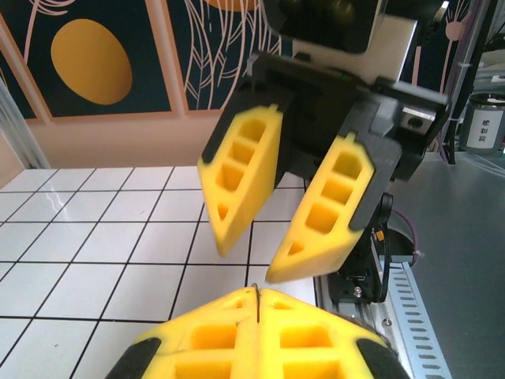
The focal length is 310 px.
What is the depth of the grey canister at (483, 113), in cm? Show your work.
Physical size ~ 12.3 cm
Edges: (480, 152), (486, 93)
Size in pixels = sqrt((486 - 480)**2 + (152 - 93)**2) = 59 px
Depth = focal length * physical size / size in pixels = 310 * 12.3 / 59 = 64.6 cm
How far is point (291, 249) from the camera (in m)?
0.120
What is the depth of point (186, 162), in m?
0.801
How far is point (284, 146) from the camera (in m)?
0.159
